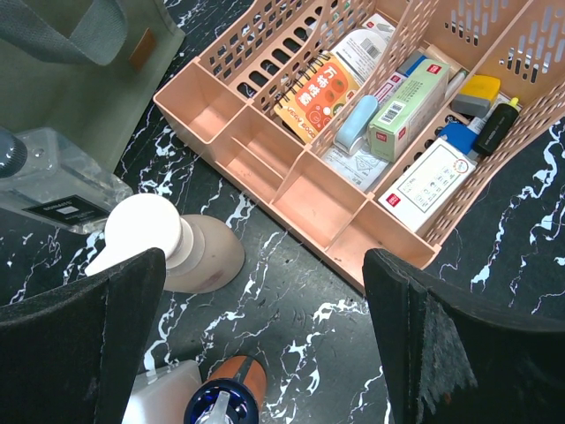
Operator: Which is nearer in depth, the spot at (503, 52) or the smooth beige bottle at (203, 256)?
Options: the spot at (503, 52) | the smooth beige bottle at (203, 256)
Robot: the smooth beige bottle at (203, 256)
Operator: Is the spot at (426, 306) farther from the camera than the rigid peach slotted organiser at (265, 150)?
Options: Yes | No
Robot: No
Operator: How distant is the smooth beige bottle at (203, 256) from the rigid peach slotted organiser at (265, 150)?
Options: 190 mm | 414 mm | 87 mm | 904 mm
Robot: 190 mm
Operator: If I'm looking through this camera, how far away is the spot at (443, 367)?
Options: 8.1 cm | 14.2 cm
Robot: 8.1 cm
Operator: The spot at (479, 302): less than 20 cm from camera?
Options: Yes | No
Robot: Yes
